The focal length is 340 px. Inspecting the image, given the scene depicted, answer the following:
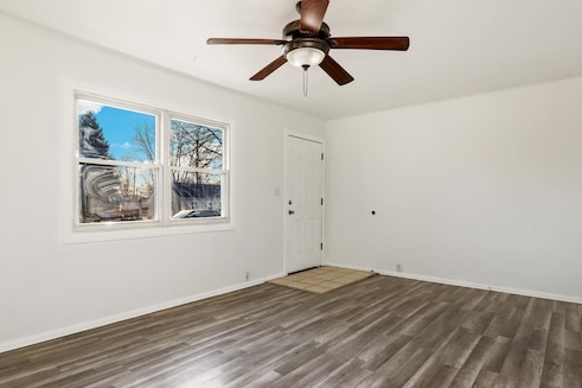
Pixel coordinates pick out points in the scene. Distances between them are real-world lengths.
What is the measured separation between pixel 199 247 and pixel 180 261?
299mm

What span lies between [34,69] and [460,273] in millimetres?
5441

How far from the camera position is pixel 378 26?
2.89 metres

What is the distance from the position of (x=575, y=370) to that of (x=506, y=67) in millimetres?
2928

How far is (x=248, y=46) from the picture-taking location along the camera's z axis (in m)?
3.17

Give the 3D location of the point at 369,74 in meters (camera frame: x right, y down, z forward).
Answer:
(0.87, -1.35, 3.97)

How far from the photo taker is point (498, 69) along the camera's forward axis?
391cm

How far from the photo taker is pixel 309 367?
8.18 feet

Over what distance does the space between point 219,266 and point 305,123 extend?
9.13 ft

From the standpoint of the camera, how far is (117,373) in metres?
2.32

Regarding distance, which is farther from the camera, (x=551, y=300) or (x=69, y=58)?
(x=551, y=300)

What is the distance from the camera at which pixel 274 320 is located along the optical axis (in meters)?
3.41

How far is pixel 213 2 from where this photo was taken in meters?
2.51

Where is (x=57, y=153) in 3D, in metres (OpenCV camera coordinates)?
(-2.05, -0.35, 2.91)

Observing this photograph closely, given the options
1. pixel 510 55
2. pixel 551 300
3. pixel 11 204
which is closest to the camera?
pixel 11 204

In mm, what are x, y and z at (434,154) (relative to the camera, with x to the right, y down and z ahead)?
(2094, -572, 5218)

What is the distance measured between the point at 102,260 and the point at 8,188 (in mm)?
993

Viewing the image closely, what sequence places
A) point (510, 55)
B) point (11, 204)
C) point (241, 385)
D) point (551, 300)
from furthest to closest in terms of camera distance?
point (551, 300) → point (510, 55) → point (11, 204) → point (241, 385)

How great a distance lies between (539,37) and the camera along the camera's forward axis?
317 centimetres

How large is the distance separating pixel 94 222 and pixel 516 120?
16.7ft

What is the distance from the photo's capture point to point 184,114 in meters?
3.97

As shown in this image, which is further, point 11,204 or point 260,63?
point 260,63
